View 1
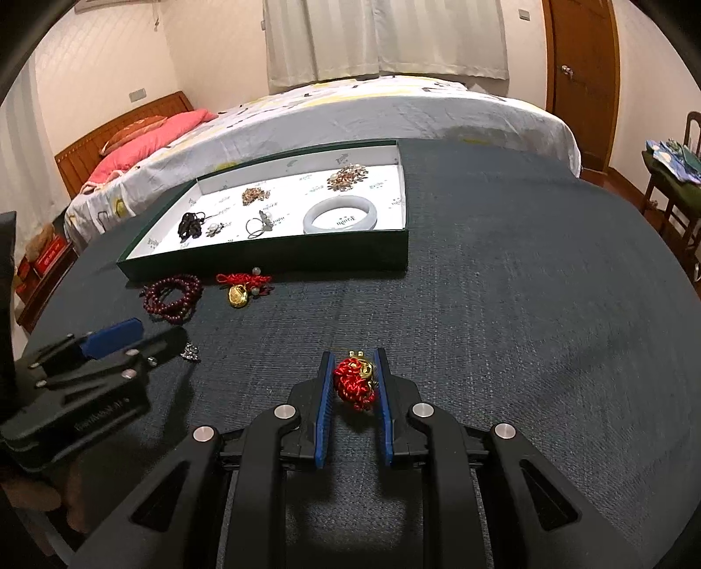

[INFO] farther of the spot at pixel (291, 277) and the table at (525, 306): The spot at pixel (291, 277)
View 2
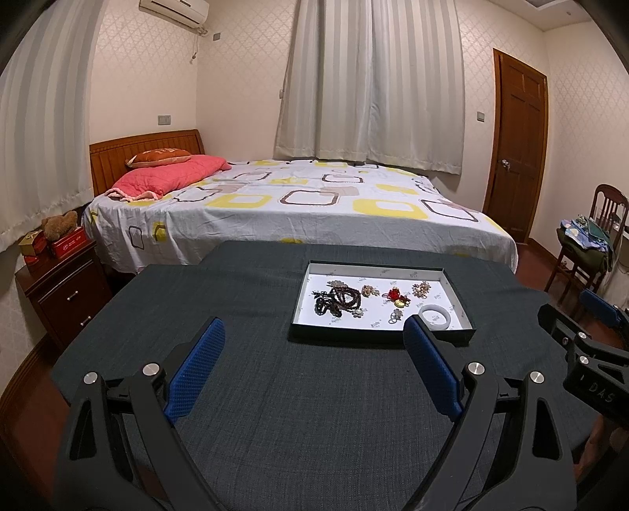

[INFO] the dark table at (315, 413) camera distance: 26.8 centimetres
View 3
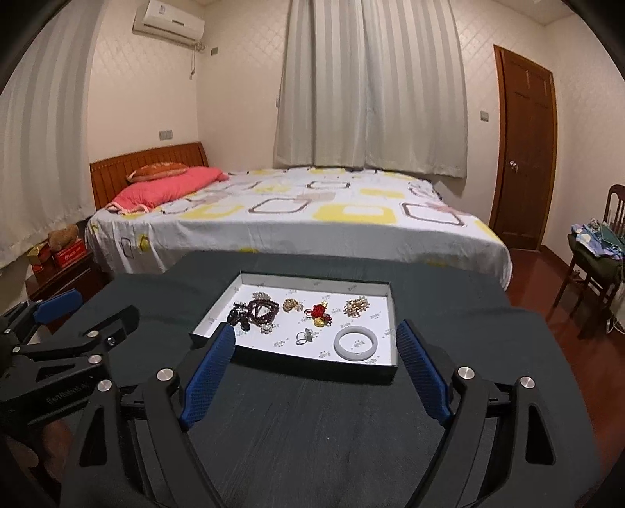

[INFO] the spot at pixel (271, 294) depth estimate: 49.3 centimetres
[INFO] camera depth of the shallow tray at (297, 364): 31.0 centimetres
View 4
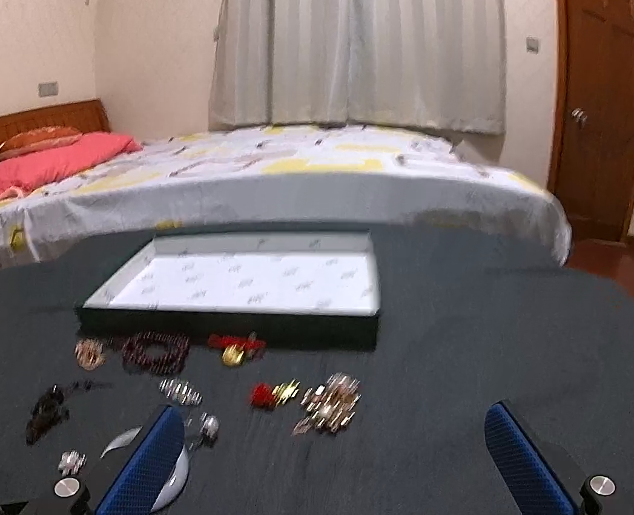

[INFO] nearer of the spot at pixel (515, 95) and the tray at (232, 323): The tray at (232, 323)
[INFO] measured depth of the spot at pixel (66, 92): 175.8 centimetres
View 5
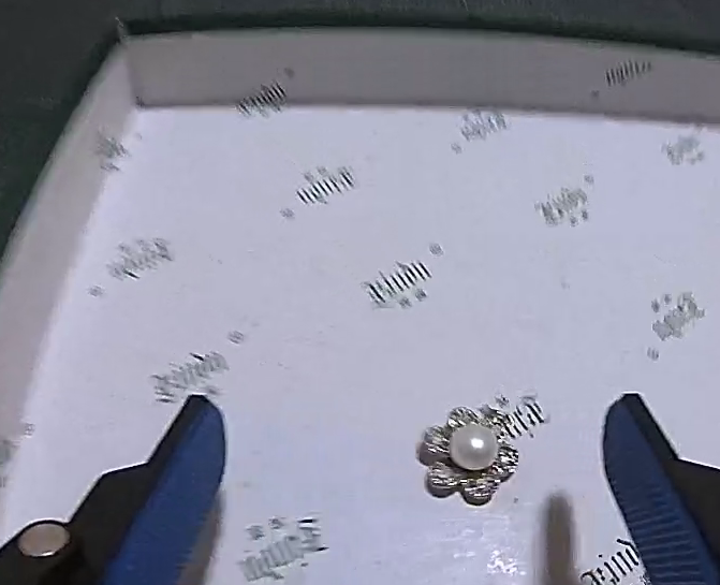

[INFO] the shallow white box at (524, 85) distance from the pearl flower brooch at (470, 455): 13.2 centimetres
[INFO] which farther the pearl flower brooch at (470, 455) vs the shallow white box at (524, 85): The shallow white box
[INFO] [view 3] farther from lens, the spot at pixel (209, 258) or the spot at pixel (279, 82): The spot at pixel (279, 82)
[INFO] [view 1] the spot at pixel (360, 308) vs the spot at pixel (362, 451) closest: The spot at pixel (362, 451)
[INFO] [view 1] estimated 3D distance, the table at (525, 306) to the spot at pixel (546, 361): 4.3 centimetres
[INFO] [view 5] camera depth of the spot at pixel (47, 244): 16.5 centimetres
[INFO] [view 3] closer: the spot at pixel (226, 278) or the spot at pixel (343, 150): The spot at pixel (226, 278)
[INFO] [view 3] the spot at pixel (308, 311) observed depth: 44.2 centimetres
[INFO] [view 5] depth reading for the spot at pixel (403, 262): 17.9 centimetres
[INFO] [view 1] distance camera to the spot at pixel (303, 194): 29.9 centimetres
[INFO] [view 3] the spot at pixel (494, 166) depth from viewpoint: 159.0 centimetres
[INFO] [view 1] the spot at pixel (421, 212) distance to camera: 24.3 centimetres
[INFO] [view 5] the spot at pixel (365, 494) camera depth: 14.0 centimetres
